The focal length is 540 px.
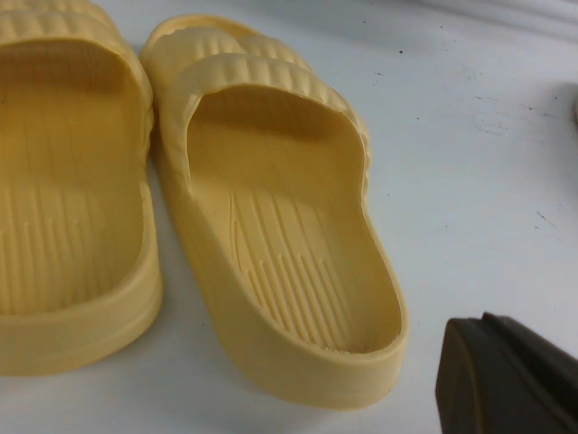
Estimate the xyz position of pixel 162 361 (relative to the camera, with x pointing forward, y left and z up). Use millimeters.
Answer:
(210, 49, -56)

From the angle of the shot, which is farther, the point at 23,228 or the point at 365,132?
the point at 365,132

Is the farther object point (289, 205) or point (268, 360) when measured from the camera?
point (289, 205)

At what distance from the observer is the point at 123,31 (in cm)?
36.0

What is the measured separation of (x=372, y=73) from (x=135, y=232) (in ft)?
0.832

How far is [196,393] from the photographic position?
0.205 meters

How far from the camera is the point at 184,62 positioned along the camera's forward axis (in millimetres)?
264

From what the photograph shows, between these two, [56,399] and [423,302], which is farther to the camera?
[423,302]

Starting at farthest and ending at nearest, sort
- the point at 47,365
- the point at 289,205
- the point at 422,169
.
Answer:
the point at 422,169
the point at 289,205
the point at 47,365

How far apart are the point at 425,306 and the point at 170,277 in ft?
0.405

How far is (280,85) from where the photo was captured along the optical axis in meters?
0.241

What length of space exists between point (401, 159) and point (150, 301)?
0.664ft

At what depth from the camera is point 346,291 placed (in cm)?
23.8

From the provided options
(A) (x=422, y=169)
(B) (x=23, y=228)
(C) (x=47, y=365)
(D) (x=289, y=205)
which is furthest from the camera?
(A) (x=422, y=169)

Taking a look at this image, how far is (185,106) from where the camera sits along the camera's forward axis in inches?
9.22

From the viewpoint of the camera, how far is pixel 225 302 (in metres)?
0.214

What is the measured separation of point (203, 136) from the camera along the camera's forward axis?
0.277 m

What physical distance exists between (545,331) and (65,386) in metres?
0.225

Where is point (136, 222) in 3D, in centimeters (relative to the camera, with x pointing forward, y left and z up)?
(22.6, 6.4, -0.2)

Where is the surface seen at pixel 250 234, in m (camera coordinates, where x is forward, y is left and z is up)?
(0.247, 0.018, -0.008)

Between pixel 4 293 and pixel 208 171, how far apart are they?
108 millimetres

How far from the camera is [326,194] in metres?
0.273

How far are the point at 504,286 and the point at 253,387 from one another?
15.3 cm
